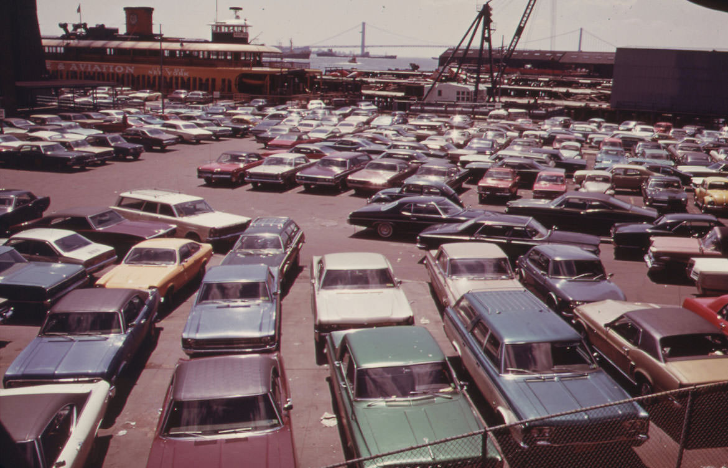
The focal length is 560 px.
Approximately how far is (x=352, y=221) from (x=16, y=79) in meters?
36.7

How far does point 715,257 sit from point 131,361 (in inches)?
499

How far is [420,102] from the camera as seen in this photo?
57.0 metres

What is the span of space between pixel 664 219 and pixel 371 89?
6281cm

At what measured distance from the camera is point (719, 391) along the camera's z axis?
7.17 metres

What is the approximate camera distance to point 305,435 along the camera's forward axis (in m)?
7.32

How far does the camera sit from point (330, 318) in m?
9.35

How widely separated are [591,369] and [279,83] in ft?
193

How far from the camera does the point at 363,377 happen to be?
682cm

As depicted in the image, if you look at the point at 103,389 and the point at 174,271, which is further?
the point at 174,271

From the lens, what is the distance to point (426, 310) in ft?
38.3

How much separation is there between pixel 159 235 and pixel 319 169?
10137 mm

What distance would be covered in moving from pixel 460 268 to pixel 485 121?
40.6m

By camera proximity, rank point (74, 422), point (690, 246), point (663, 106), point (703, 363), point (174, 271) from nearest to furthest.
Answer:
point (74, 422) → point (703, 363) → point (174, 271) → point (690, 246) → point (663, 106)

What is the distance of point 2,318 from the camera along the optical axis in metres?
9.95

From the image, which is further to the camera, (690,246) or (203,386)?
(690,246)

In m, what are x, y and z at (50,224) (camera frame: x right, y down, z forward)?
(-8.08, -0.25, 14.56)

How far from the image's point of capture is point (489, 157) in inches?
1084

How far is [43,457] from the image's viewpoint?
5.63m

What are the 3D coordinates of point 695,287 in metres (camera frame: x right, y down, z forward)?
(7.88, 1.28, 13.43)

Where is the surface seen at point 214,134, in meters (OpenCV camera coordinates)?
(-9.88, -6.55, 37.28)

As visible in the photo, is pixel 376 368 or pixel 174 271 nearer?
pixel 376 368

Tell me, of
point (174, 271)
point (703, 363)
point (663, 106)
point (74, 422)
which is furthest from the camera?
point (663, 106)
